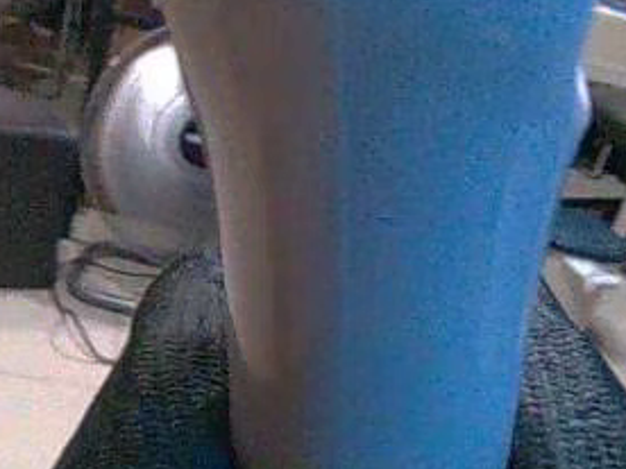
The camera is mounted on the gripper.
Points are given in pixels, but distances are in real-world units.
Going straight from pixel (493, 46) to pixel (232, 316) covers 2.4 centimetres.
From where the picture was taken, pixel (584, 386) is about 7.2 centimetres away.
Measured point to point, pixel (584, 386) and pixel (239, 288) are 3.0 centimetres apart.
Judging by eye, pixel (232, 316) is 6.1 centimetres from the camera.
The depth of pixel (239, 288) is 5.9 centimetres.
